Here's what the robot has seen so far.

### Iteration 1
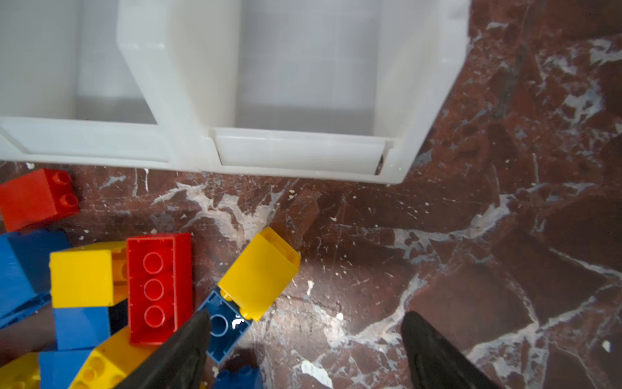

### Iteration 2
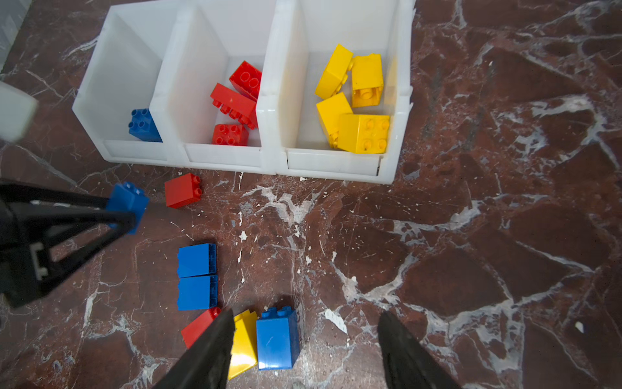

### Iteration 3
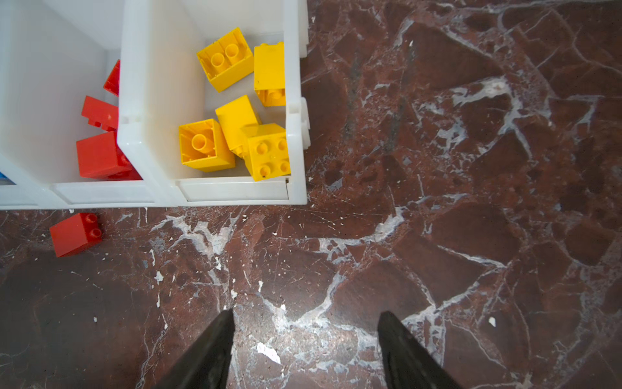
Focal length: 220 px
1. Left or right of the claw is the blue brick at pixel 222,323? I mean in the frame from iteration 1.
Left, no doubt.
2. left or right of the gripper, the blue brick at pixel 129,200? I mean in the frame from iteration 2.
I'd say left.
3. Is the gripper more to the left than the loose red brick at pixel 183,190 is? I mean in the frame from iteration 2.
No
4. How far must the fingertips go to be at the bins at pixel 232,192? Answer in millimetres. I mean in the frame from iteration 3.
It's 120 mm.
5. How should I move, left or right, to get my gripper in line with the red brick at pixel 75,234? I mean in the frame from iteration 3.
Hmm, left.
